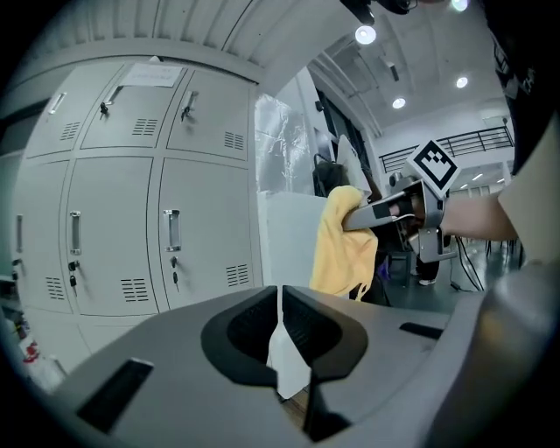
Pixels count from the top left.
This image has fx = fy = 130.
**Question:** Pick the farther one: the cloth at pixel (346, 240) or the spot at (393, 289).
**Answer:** the spot at (393, 289)

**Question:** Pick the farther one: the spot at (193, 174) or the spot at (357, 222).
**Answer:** the spot at (193, 174)

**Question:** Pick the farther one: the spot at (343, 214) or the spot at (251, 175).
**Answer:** the spot at (251, 175)

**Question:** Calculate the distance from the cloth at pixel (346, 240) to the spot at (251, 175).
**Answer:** 14.6 inches

